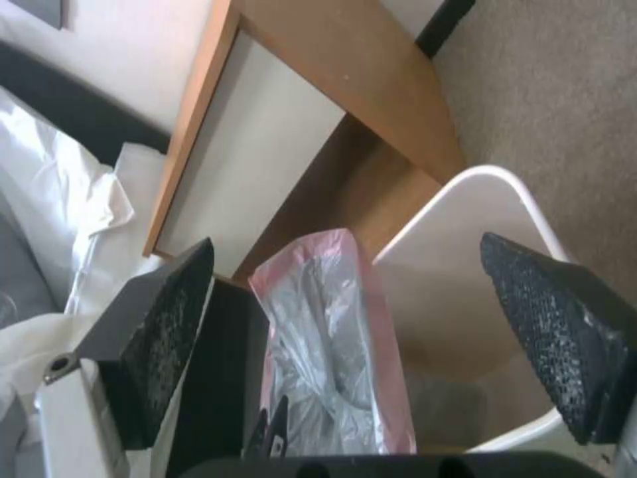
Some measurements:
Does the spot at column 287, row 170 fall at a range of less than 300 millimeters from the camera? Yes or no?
No.
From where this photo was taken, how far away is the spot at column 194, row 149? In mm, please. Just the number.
438
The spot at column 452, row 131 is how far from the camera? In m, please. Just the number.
0.615
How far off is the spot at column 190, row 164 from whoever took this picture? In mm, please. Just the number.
456
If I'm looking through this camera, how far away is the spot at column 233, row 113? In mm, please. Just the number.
408
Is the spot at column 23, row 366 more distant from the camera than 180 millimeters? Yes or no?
Yes.
